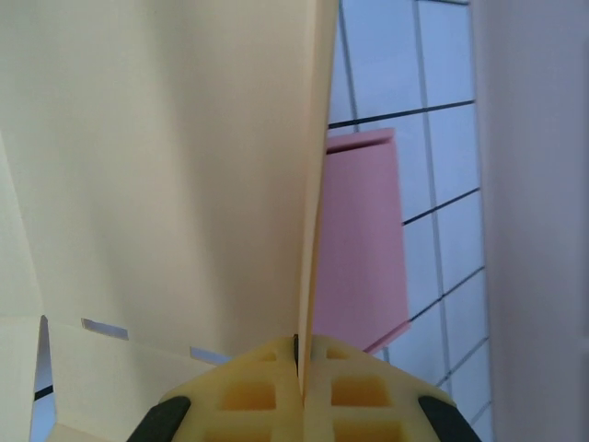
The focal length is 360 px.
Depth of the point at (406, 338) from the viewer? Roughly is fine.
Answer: It's 36 cm away.
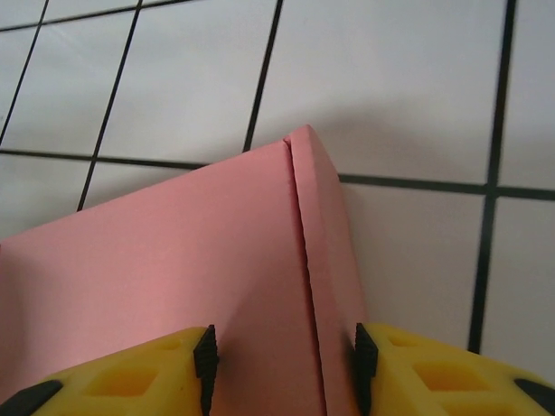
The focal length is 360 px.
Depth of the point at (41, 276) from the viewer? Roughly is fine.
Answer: It's 14 cm away.
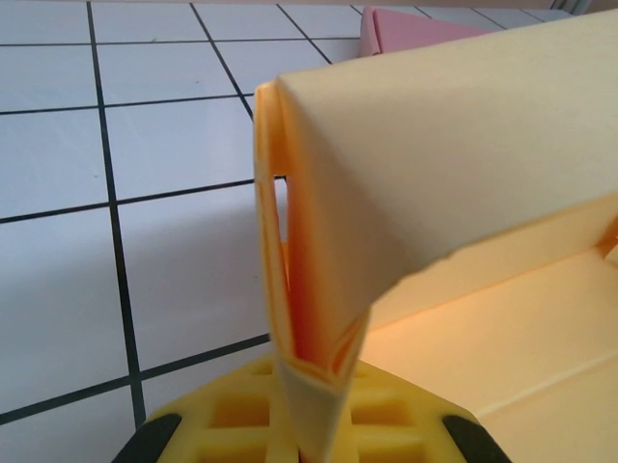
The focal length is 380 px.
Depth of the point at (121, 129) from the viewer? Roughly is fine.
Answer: It's 25 cm away.
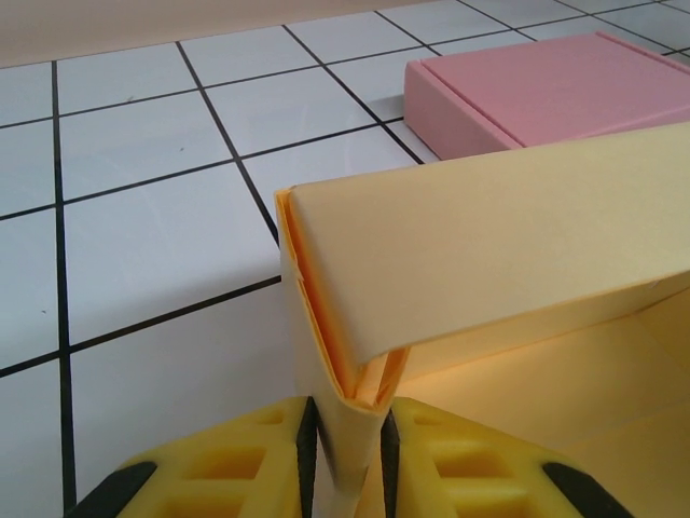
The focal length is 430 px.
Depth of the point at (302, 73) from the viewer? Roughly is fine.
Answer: It's 34 cm away.
